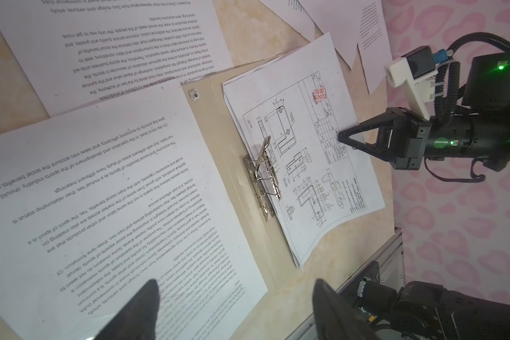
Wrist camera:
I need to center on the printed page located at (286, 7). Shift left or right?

right

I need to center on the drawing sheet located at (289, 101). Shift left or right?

right

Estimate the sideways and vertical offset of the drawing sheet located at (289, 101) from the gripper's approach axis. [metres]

right by 0.093 metres, up by 0.028 metres

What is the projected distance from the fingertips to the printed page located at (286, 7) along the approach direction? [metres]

~0.365 metres

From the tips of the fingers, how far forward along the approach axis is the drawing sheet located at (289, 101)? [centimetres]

~29.8 centimetres

